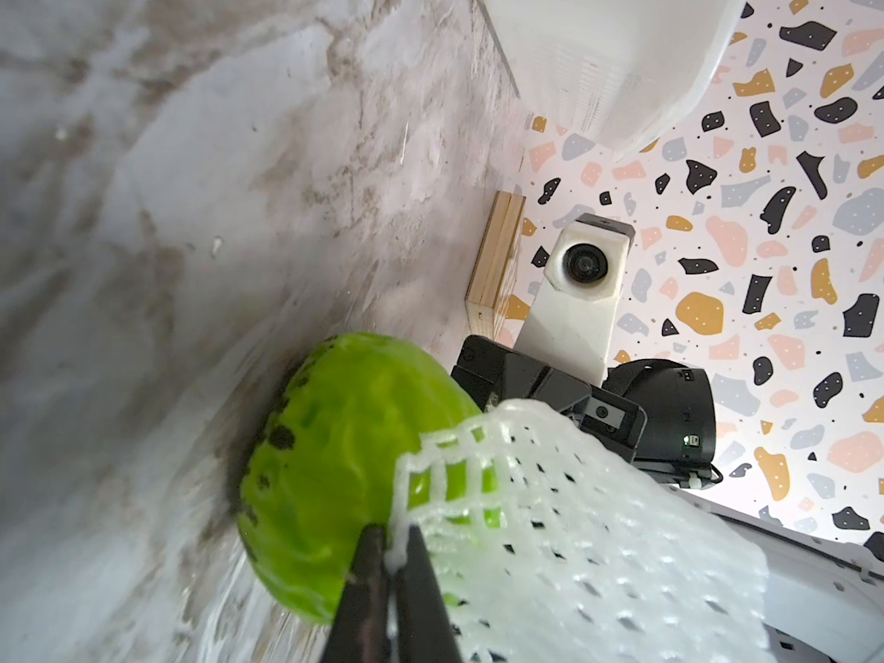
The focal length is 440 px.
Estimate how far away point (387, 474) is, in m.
0.102
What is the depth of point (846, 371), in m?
0.592
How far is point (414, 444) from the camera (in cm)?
10.8
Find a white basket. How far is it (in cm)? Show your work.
Position in the image: (613, 22)
Opposite edges: (490, 21), (736, 21)
Apparent size = 736 - 490 = 246 px
Physical size ≈ 10.9 cm
Depth = focal length * physical size / apparent size = 440 * 10.9 / 246 = 19.5 cm
